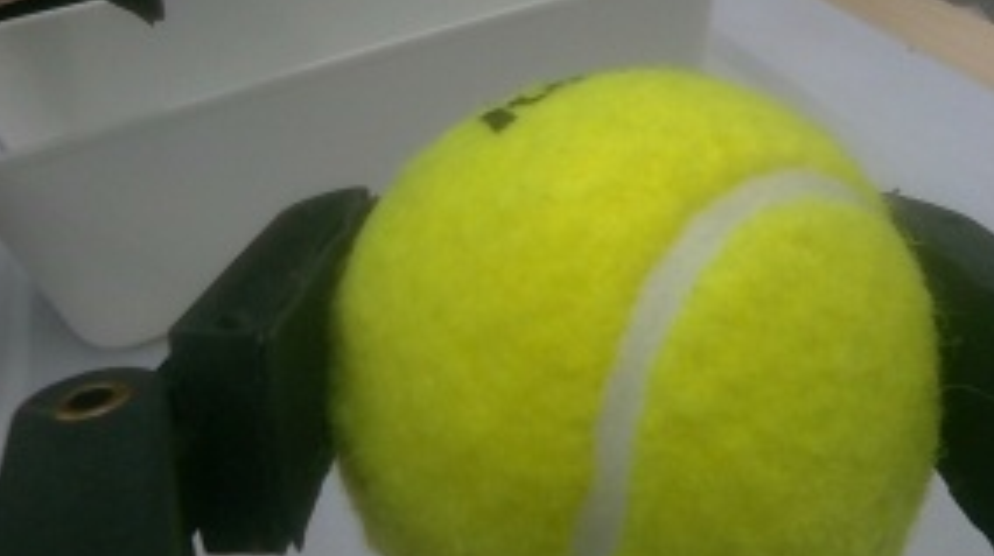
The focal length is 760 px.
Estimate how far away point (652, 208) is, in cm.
6.3
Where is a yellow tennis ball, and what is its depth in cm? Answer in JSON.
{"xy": [635, 393], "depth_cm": 5.9}
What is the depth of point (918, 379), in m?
0.07
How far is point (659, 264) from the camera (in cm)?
6.2
